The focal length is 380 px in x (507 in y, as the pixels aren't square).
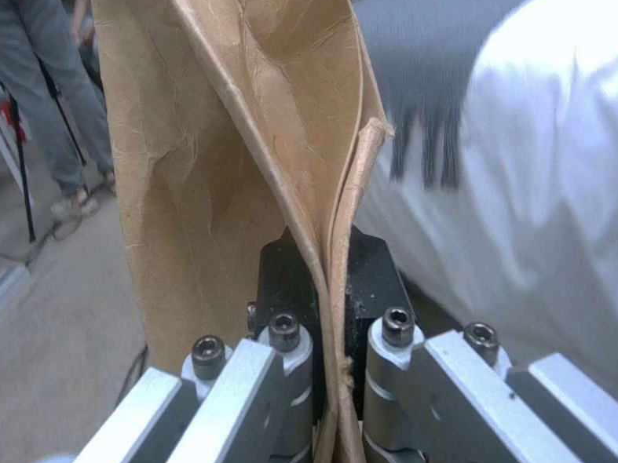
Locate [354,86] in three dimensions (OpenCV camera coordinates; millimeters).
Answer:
(16, -40, 139)

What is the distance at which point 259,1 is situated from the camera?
0.146 metres

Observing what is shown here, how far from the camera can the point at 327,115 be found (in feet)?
0.468

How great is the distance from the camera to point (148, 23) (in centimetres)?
13.1

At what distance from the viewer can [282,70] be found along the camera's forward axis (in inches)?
5.88

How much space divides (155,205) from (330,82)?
0.242 ft

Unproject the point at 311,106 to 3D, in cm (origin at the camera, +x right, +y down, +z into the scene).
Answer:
(0.1, -3.6, 14.6)

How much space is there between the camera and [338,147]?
13.8 cm

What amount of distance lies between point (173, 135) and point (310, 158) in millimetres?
51

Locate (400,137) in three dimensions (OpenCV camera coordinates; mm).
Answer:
(140, -109, 594)

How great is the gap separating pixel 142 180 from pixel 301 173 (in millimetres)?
58

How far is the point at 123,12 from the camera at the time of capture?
13.1cm

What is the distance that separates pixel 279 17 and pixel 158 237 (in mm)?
79

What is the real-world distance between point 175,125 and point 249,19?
0.043 meters

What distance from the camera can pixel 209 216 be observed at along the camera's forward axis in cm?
14.4

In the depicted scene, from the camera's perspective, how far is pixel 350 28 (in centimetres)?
14.5

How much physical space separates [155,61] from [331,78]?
0.065 meters

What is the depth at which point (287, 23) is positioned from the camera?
148mm
